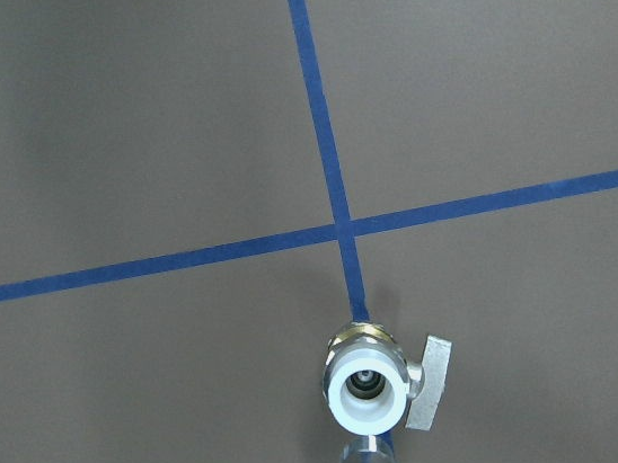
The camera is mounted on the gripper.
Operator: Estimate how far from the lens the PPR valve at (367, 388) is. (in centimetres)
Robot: roughly 24.2 cm
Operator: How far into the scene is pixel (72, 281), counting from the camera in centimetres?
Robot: roughly 33.2 cm
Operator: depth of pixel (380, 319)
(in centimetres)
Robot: roughly 31.0 cm
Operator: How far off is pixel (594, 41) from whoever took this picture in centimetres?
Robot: roughly 29.5 cm
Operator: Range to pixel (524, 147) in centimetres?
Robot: roughly 30.0 cm
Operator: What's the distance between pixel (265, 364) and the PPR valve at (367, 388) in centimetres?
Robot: roughly 9.4 cm
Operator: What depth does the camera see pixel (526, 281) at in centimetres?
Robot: roughly 30.0 cm
